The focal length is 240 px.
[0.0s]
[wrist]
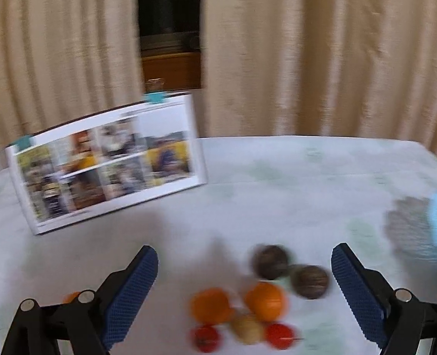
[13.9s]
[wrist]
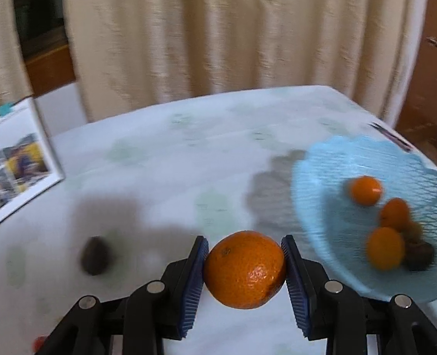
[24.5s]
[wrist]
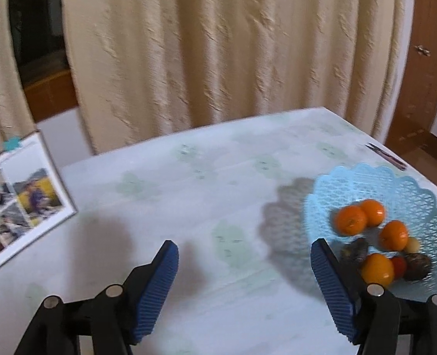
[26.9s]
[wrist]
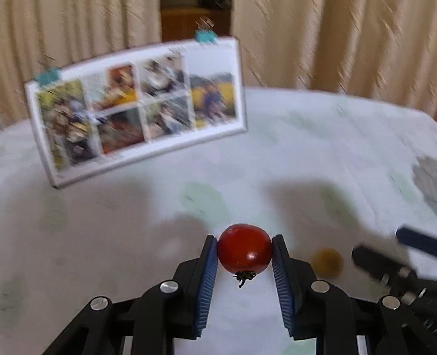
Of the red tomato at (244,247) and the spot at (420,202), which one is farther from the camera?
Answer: the spot at (420,202)
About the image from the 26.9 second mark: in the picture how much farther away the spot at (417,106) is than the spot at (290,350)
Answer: 54.4 centimeters
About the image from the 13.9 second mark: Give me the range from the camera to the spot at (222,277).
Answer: 9.2 centimeters
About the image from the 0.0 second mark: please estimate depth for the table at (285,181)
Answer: 37.1 centimeters
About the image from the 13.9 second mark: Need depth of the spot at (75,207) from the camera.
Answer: 27.2 centimeters
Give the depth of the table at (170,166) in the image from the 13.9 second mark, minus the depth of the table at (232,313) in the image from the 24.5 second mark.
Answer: 11.1 centimeters
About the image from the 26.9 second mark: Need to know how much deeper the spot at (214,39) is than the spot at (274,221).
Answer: 5.3 centimeters
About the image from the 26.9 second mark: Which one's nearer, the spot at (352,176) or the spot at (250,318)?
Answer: the spot at (250,318)
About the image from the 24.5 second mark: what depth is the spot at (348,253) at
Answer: 20.9 centimeters
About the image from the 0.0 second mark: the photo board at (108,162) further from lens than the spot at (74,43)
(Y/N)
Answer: N
